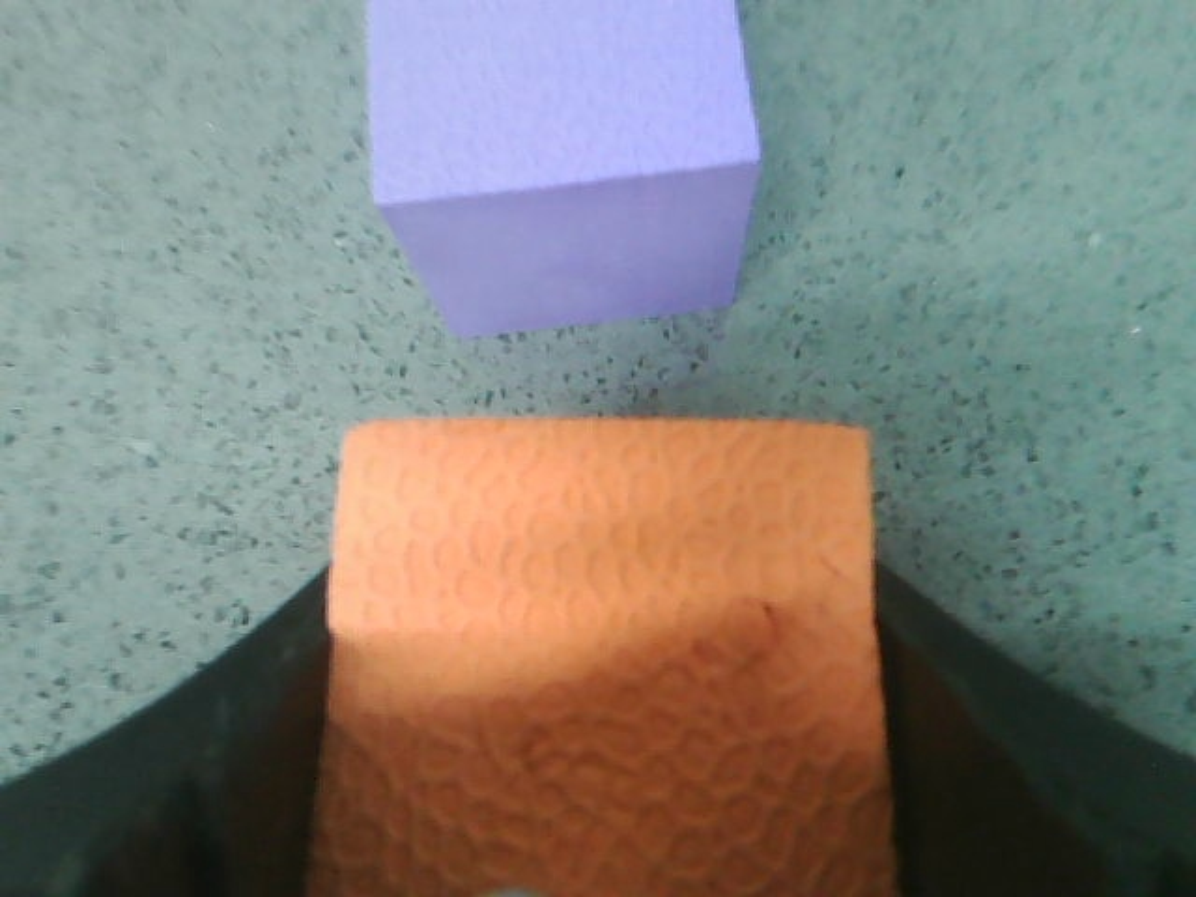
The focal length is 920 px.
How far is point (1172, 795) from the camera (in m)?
0.06
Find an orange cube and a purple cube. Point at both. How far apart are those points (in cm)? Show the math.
Orange cube: pixel (602, 638), depth ≈ 9.4 cm
Purple cube: pixel (557, 152), depth ≈ 13.8 cm
Difference across the image ≈ 6.2 cm
Depth difference = 13.8 - 9.4 = 4.4 cm
Straight-line distance = √(difference across the image² + depth difference²) = √(6.2² + 4.4²) = 7.6 cm
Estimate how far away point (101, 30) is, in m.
0.23
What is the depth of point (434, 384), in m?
0.19
